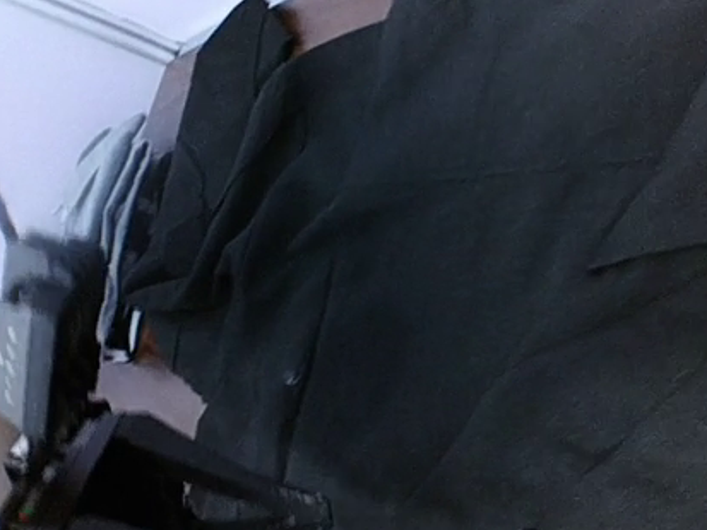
Of the point at x=444, y=161 and the point at x=665, y=330, the one in front from the camera's view is the point at x=665, y=330.
The scene depth at the point at x=351, y=125 is 28.6 cm.
The range from the camera to the point at x=372, y=520 is 21.1 cm.
distance from the point at x=500, y=494 to the point at x=187, y=339 is roughly 25.5 cm
Relative to the camera, the point at x=500, y=494 sits at a depth of 17.1 cm.
Of the point at x=262, y=346 and the point at x=187, y=339, the one in front from the camera's view is the point at x=262, y=346.
The point at x=372, y=520 and the point at x=351, y=125 are 18.5 cm apart.
